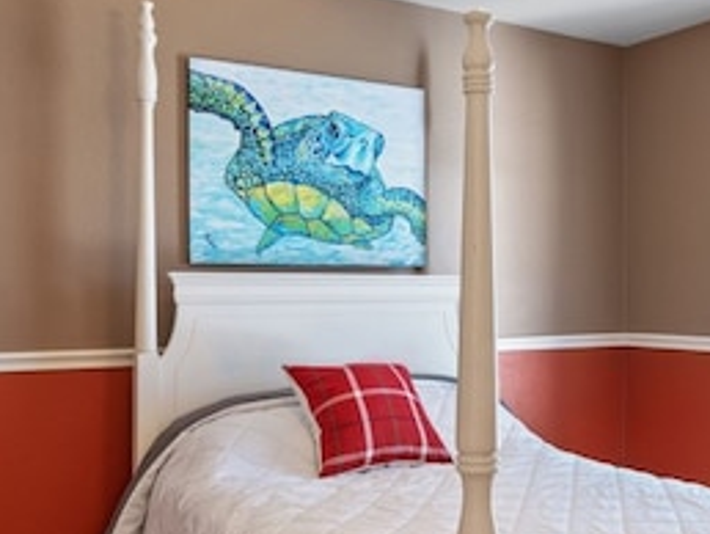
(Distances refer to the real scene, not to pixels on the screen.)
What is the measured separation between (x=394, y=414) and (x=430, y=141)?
140 cm

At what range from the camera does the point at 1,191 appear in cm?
325

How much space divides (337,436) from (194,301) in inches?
30.7

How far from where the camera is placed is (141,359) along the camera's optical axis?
3271 mm

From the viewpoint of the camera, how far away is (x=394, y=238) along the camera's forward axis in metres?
3.85

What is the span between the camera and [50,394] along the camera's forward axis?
330 cm

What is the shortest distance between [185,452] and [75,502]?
551mm

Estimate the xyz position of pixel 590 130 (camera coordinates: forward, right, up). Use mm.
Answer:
(4485, 1184, 679)

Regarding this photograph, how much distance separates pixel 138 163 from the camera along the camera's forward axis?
3379 millimetres

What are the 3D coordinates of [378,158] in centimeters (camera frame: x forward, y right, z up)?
(383, 11, 45)

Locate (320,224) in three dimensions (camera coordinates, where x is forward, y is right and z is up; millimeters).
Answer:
(3698, -120, 166)

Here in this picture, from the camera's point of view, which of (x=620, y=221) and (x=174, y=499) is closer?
(x=174, y=499)

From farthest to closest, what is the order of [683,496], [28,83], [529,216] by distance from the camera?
[529,216] → [28,83] → [683,496]

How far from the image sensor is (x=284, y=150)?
3652mm

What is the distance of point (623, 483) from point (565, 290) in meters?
1.80

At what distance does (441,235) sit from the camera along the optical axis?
4016 mm

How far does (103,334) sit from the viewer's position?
3383 millimetres

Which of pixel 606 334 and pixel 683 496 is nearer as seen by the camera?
pixel 683 496

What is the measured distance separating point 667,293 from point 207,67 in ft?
7.71

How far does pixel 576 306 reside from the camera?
4.40m

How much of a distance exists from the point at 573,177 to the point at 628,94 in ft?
1.82

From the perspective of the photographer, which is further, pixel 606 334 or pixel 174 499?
pixel 606 334

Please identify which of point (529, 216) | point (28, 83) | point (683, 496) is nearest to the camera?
point (683, 496)
